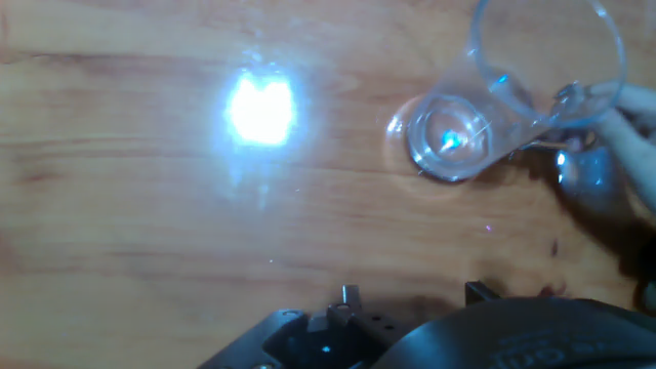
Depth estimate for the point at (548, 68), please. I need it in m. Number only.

0.393

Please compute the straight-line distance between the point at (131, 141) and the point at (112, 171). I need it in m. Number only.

0.027

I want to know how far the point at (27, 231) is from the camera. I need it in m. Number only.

0.354

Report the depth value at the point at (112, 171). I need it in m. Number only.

0.360

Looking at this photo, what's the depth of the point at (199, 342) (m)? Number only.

0.364

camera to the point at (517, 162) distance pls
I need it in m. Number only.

0.389

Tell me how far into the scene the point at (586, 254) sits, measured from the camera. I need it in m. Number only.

0.393

